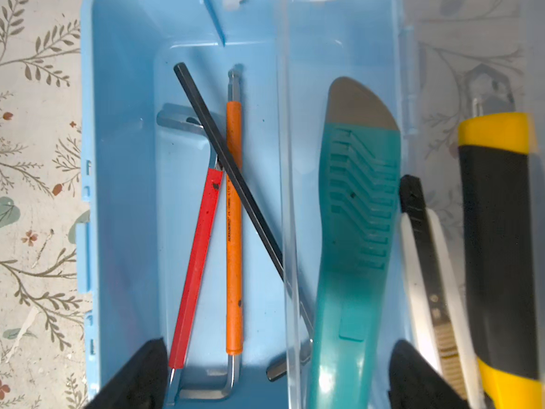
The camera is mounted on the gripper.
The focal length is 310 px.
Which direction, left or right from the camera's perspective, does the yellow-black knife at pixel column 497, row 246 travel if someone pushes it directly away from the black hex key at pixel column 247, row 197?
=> Right
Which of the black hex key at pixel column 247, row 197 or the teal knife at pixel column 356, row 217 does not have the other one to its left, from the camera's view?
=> The black hex key
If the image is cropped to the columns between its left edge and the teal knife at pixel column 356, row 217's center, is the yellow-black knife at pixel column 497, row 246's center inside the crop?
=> No
